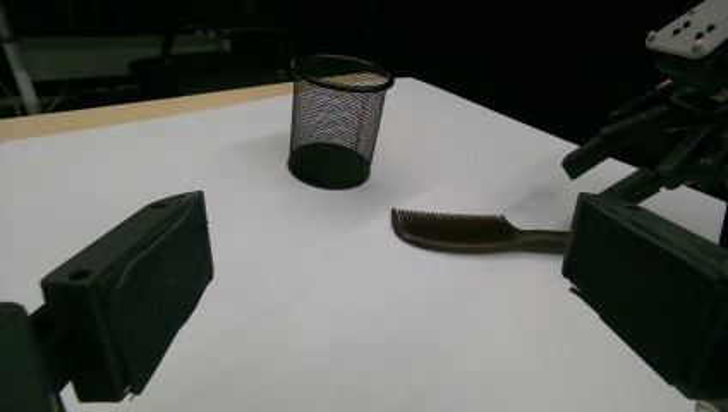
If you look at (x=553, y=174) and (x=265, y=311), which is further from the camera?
(x=553, y=174)

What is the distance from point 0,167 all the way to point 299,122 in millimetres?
239

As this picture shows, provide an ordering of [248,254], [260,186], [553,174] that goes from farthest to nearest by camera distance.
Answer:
[553,174], [260,186], [248,254]

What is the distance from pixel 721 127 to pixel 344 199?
286mm

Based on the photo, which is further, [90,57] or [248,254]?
[90,57]

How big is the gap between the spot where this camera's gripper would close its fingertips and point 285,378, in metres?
0.13

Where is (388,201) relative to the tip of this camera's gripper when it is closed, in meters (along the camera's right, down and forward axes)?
(0.014, -0.006, 0.237)

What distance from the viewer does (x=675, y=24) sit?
28.0cm

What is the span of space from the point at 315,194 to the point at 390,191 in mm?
75

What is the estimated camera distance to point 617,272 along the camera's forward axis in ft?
0.26

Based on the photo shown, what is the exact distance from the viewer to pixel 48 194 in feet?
0.92

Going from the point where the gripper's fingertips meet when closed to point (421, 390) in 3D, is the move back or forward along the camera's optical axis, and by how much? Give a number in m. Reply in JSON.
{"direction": "forward", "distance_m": 0.091}

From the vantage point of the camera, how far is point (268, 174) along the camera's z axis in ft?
1.16

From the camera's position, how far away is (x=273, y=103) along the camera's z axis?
0.49 m

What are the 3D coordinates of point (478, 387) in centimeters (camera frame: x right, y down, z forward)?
(6.5, 10.2, 21.0)

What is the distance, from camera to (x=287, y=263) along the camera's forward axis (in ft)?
0.86

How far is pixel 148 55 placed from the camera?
4.912ft

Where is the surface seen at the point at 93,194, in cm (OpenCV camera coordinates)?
(-21.0, -0.9, 28.8)

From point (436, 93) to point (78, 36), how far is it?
1.44m

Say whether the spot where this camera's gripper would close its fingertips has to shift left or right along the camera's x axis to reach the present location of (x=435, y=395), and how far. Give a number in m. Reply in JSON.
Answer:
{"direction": "right", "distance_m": 0.029}

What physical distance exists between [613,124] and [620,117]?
11 millimetres

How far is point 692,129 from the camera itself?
27.5cm

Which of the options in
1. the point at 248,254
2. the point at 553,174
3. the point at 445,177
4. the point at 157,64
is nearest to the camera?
the point at 248,254

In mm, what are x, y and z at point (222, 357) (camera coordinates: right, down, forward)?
(-76, 82, 199)

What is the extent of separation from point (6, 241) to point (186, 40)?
4.635 ft

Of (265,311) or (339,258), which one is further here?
(339,258)

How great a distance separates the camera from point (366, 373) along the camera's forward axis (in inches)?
8.09
